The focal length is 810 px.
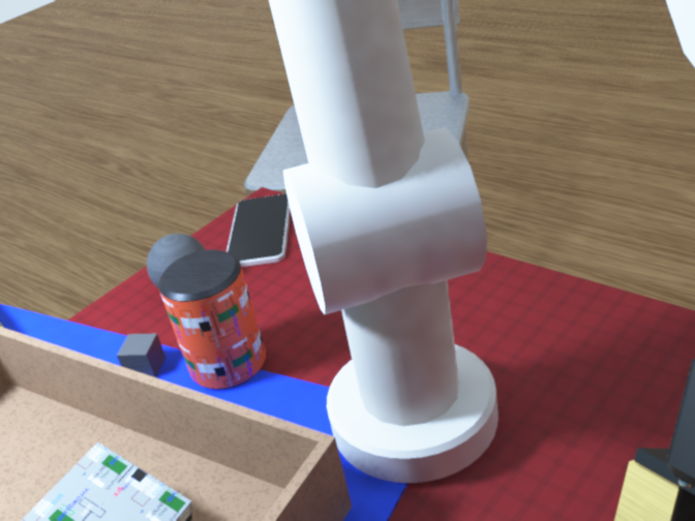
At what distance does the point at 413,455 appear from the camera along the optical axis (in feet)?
1.94

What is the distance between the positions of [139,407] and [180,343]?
72mm

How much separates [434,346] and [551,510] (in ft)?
0.46

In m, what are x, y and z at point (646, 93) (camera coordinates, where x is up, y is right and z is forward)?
(0.556, 0.995, 2.731)

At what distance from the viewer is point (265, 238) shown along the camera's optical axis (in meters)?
0.93

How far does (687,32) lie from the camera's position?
29.0 cm

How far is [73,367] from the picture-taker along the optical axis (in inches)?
27.16

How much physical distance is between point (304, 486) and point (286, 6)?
307 millimetres

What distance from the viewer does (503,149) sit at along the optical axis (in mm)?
2578

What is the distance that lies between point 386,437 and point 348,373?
8.1cm

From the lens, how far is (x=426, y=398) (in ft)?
1.97

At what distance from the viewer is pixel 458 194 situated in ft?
1.67

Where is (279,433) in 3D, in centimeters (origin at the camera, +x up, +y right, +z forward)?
(-12.5, -4.9, 57.9)

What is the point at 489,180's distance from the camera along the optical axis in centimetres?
243.3

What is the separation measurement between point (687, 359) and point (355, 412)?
0.28 metres

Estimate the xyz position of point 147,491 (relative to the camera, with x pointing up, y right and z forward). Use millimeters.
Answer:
(-168, -145, 580)

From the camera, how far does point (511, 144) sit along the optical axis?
2597 millimetres
